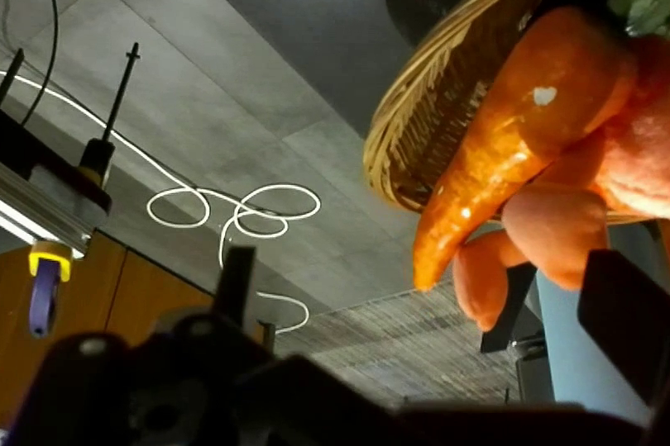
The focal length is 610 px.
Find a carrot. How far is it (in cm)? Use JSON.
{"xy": [563, 85], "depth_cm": 20.1}
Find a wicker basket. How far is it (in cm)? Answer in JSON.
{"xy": [435, 95], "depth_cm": 24.3}
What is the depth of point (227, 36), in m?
1.39
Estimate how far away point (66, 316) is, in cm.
193.1
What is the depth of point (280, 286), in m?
2.37
